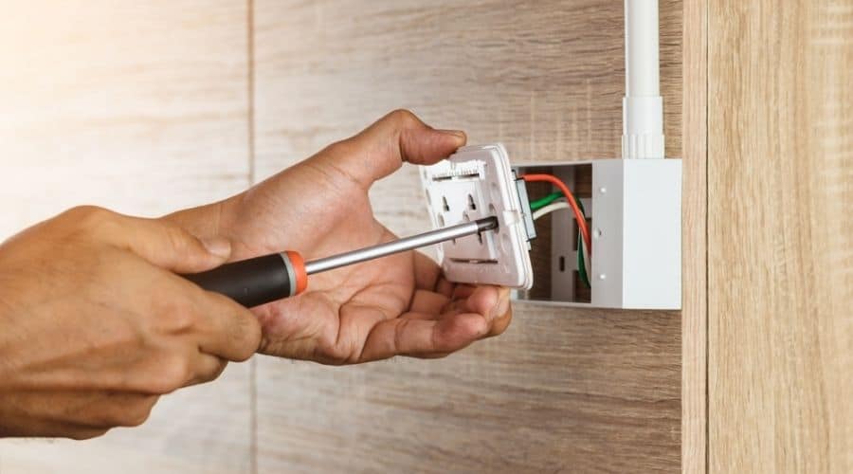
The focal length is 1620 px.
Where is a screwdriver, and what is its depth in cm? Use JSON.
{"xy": [296, 270], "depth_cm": 78.4}
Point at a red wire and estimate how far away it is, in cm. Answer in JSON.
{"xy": [571, 203], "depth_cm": 83.8}
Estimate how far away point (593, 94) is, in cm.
84.7
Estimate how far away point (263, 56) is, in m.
1.056
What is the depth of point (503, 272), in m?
0.833
